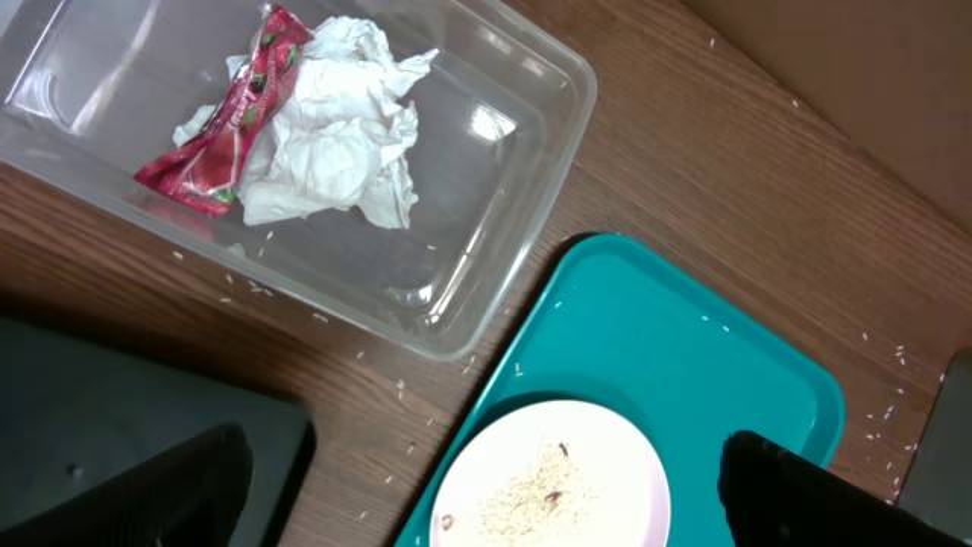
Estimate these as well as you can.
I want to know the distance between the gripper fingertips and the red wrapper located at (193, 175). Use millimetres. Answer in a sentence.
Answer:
The separation between the fingertips and the red wrapper located at (193, 175) measures 279 mm.
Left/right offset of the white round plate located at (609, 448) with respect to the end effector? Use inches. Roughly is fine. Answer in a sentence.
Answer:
To line the gripper up with the white round plate located at (609, 448), it needs to move 4 in right.
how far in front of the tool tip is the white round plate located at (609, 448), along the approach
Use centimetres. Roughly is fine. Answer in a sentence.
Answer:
For the fingertips to be even with the white round plate located at (609, 448), the arm must advance 21 cm.
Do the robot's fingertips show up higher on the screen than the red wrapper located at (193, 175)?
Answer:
No.
